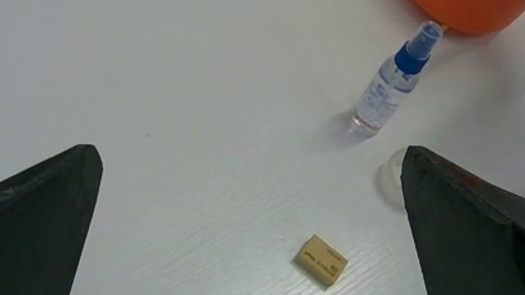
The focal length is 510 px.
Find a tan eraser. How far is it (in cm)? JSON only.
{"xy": [323, 260], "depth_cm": 36.6}
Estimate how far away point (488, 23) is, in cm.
53.7
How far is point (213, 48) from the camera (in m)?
0.470
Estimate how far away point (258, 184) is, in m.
0.401
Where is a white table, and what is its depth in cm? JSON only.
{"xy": [111, 70], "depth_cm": 43.0}
